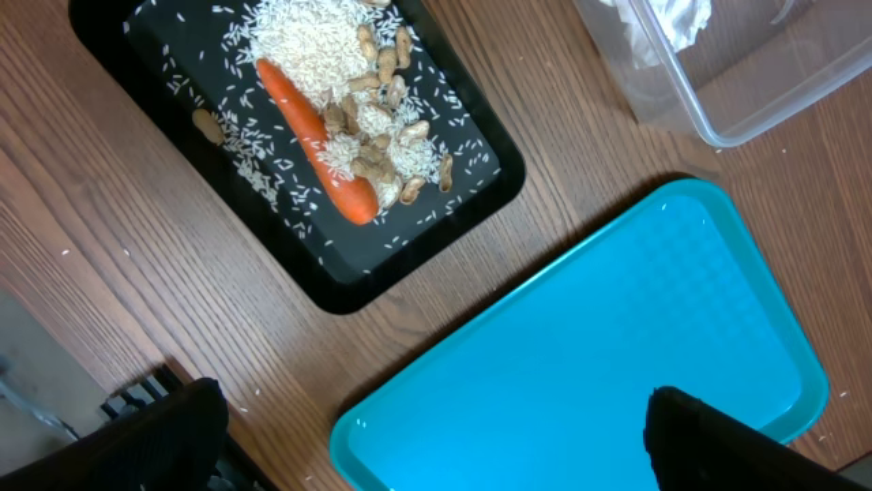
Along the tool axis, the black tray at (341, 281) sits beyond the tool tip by 246 mm.
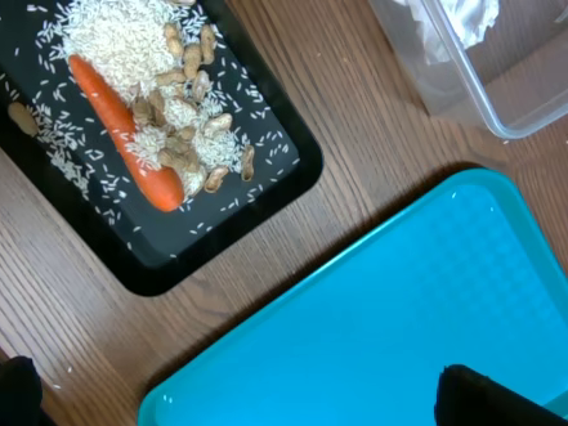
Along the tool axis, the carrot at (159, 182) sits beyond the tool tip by 236 mm.
